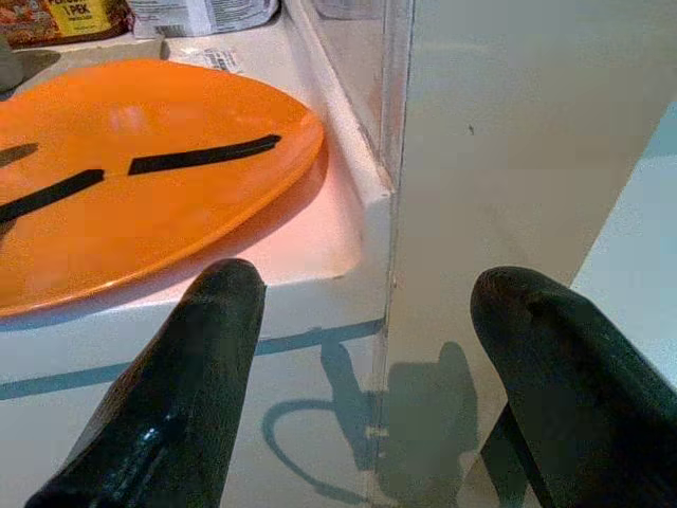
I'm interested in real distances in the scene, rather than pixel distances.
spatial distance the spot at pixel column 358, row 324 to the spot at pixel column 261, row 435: 4.8 in
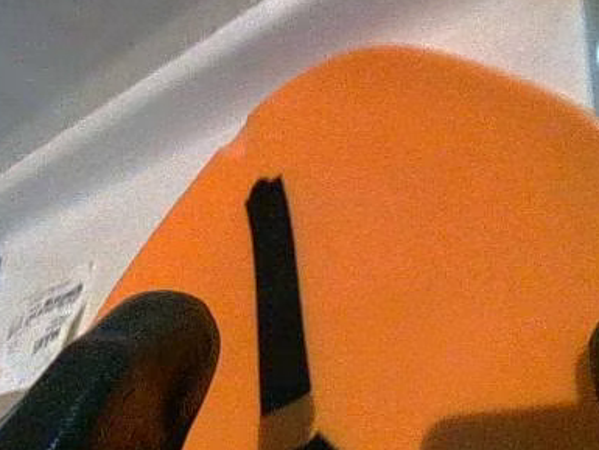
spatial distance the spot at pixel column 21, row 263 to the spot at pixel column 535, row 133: 11.7 in
